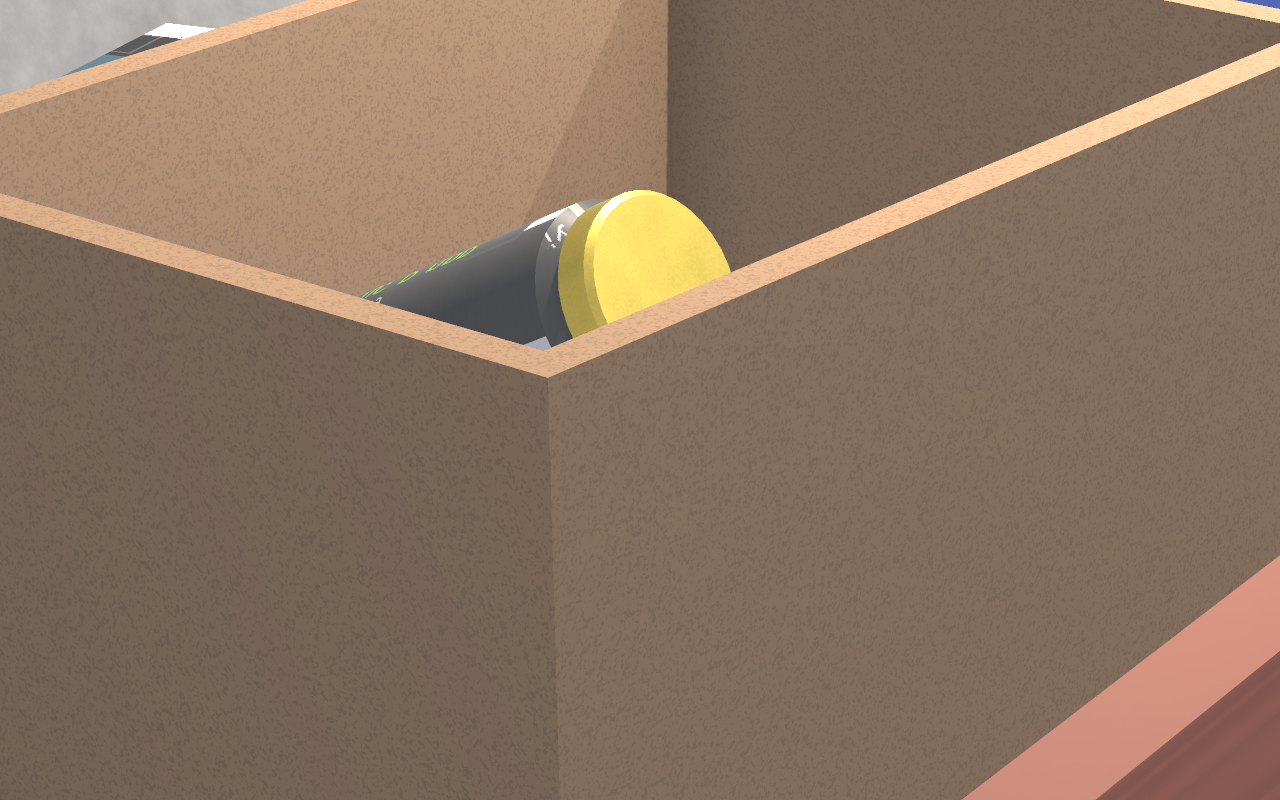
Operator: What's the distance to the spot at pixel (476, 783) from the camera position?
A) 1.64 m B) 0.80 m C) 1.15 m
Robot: C)
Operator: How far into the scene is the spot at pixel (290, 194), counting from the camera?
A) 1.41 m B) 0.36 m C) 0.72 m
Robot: A)
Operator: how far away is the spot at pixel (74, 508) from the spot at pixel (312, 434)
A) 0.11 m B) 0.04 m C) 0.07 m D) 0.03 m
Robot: A)
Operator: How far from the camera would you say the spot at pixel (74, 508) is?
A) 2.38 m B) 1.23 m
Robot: B)
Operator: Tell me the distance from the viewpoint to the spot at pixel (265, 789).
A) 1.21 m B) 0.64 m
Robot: A)
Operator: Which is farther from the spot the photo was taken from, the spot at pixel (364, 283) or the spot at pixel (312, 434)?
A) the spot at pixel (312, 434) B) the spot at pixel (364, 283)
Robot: B)
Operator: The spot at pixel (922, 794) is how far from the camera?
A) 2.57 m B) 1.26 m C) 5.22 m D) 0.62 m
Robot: B)
